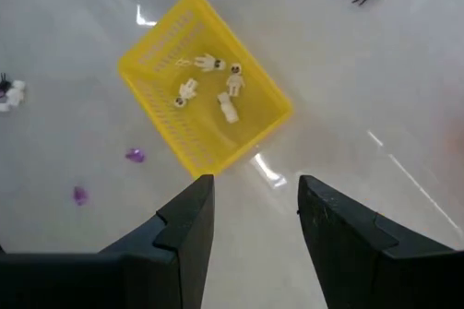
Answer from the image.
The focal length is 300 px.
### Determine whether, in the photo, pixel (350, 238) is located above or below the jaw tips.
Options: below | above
below

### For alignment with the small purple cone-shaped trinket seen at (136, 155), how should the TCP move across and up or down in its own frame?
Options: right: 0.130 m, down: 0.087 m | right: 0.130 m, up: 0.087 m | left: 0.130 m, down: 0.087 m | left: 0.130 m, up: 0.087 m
left: 0.130 m, down: 0.087 m

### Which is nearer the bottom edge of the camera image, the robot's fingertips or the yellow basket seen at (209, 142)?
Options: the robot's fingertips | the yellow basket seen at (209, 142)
the robot's fingertips

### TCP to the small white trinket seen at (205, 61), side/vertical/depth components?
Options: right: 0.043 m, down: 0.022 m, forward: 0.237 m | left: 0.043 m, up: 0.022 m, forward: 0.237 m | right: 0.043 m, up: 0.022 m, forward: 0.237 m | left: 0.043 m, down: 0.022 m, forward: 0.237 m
left: 0.043 m, up: 0.022 m, forward: 0.237 m

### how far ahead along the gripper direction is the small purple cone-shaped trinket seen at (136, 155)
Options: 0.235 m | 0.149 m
0.235 m

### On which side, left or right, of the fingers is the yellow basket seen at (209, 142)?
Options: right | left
left

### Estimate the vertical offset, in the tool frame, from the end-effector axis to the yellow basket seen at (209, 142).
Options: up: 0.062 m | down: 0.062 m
down: 0.062 m

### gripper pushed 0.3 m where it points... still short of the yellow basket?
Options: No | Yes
No

